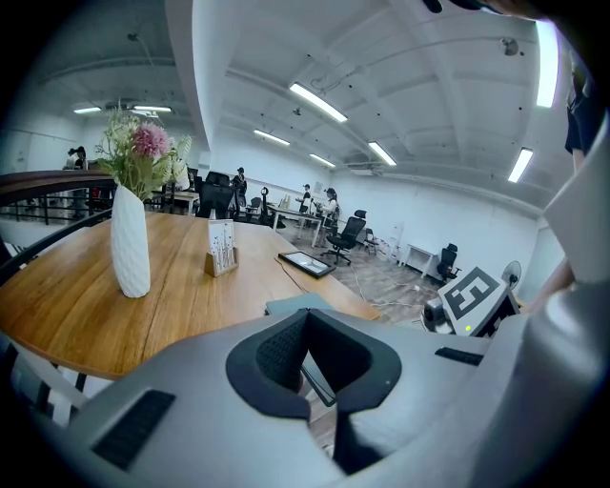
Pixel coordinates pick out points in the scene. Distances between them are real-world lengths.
dist the spot at <248, 132> to the spot at <424, 164> = 6.14 m
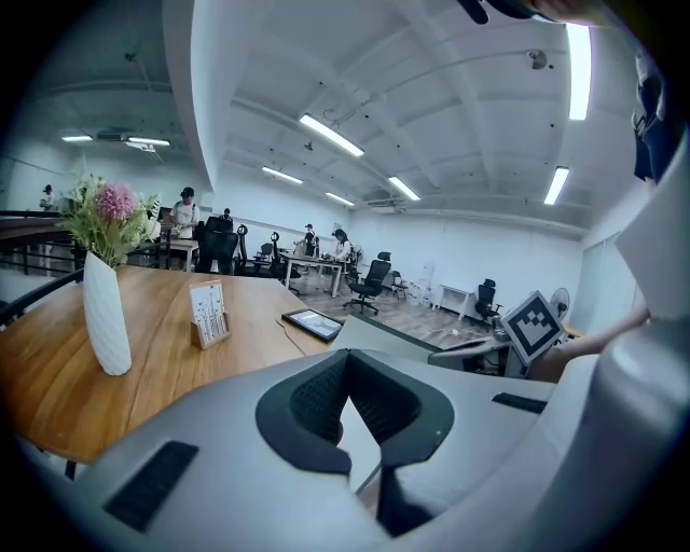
dist the spot at <375, 177> to the spot at <207, 215> = 5.24 m
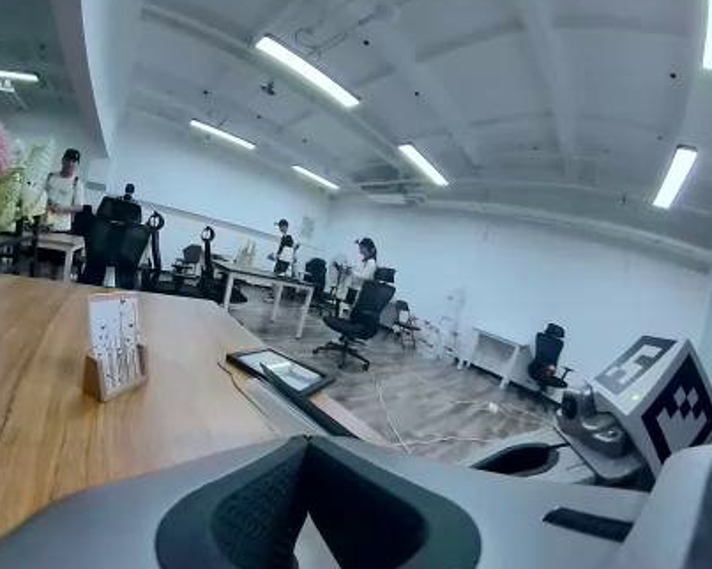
dist the spot at <257, 175> to the spot at <541, 391> = 6.76 m
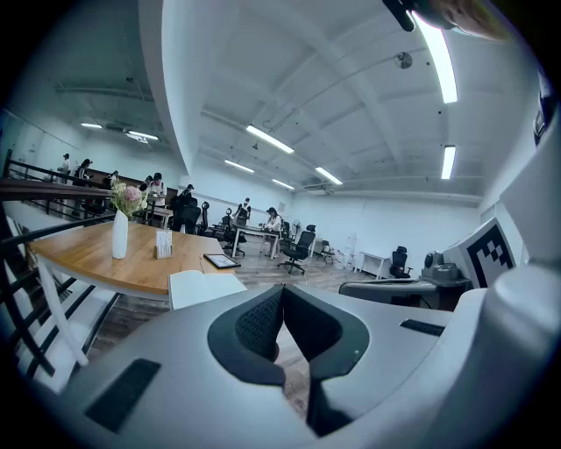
dist the spot at <217, 139> to the spot at <376, 122> = 4.96 m
